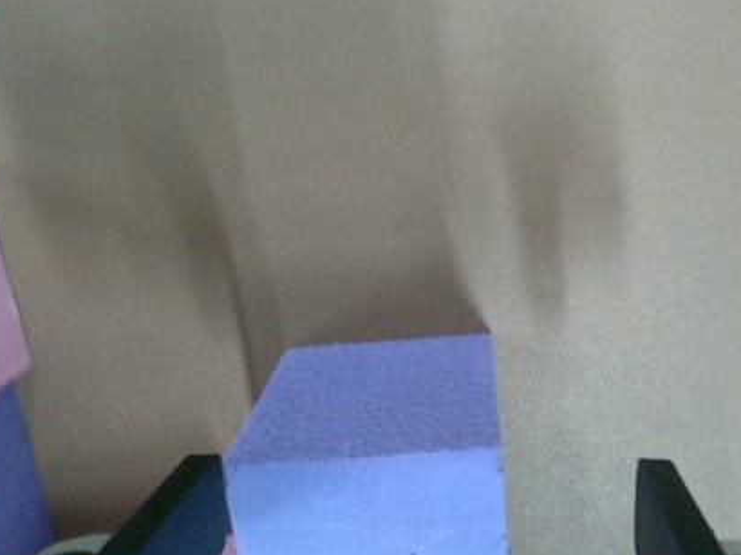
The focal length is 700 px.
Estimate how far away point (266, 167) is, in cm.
18.7
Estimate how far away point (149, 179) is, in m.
0.19
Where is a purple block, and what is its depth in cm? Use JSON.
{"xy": [365, 461], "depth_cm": 13.9}
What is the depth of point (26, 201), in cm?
18.9
